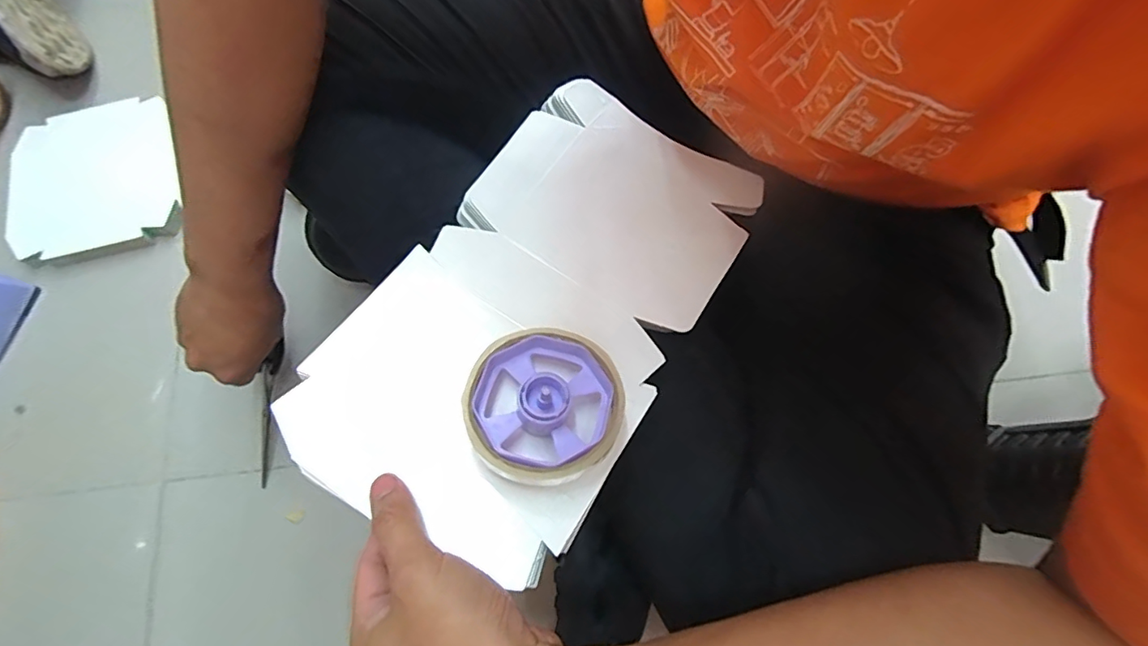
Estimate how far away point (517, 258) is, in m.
0.32
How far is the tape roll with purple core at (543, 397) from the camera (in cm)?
28.8
